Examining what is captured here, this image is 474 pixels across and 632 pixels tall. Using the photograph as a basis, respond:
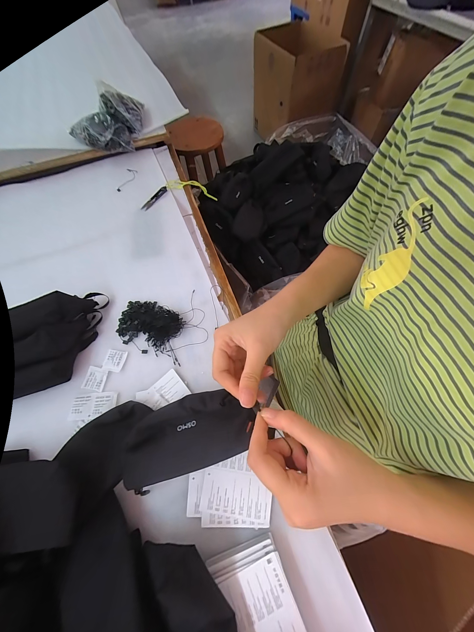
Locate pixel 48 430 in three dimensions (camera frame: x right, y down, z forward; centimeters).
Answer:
(-31.0, 18.9, 36.5)

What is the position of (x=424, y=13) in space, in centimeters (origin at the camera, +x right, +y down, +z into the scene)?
(92.8, -149.7, 110.0)

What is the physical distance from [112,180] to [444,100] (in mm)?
710

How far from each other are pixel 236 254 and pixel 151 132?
0.430 m

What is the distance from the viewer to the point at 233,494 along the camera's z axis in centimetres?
31.3

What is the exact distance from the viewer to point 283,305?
24.3cm

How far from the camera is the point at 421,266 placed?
18.3 cm

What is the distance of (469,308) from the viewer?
0.167m

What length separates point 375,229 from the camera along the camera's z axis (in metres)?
0.256

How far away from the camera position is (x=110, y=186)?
614 millimetres

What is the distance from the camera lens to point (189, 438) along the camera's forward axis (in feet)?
0.939

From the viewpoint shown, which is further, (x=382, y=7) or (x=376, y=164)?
(x=382, y=7)

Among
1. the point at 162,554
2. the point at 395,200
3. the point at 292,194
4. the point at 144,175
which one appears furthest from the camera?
the point at 292,194

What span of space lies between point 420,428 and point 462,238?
0.174m

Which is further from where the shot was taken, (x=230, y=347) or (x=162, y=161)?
(x=162, y=161)

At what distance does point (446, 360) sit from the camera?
181mm

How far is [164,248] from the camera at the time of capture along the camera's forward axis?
0.511 m

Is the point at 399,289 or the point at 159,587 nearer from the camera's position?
the point at 399,289

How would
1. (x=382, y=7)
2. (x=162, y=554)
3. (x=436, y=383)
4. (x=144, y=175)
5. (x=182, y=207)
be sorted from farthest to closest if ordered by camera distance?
(x=382, y=7), (x=144, y=175), (x=182, y=207), (x=162, y=554), (x=436, y=383)

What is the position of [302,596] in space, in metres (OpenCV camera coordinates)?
(0.079, 0.339, 0.269)

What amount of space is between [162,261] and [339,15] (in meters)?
2.265

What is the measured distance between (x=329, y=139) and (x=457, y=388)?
111.8 centimetres

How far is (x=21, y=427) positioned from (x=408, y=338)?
56.7 centimetres
